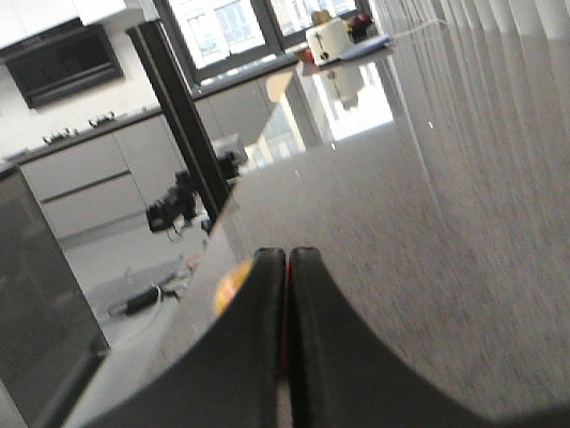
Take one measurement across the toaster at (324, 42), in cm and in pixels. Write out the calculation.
Actual size ≈ 16.9 cm
Opposite edges: (310, 48), (347, 34)
Apparent size = sqrt((347 - 310)^2 + (48 - 34)^2) = 40 px
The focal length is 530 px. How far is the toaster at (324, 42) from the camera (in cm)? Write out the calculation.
Distance from the camera = focal length * actual size / apparent size = 530 * 16.9 / 40 = 223.9 cm
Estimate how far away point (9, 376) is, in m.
1.861
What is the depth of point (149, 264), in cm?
341.4
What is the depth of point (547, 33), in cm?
111.7
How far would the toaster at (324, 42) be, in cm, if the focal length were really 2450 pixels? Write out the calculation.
Distance from the camera = focal length * actual size / apparent size = 2450 * 16.9 / 40 = 1035.1 cm
